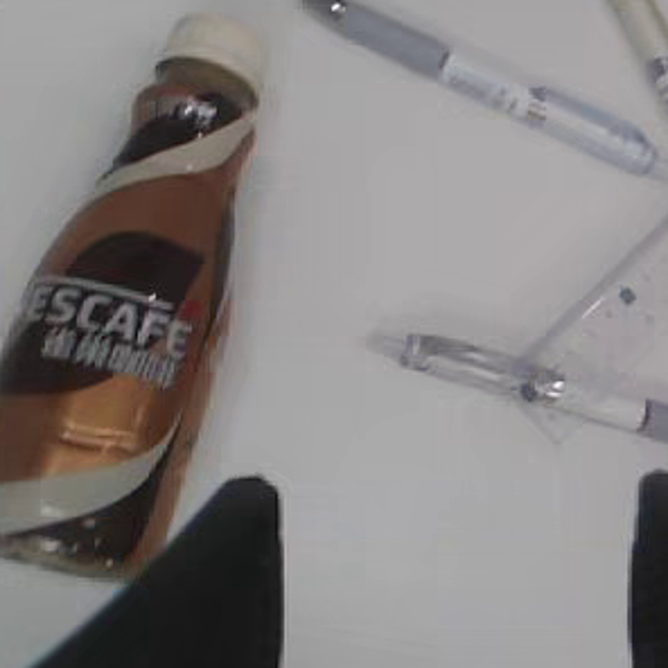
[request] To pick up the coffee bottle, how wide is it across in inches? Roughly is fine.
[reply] about 2 inches
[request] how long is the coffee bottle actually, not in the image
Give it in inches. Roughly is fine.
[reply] about 7 inches
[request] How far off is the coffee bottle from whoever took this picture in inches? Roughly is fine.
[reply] about 11 inches
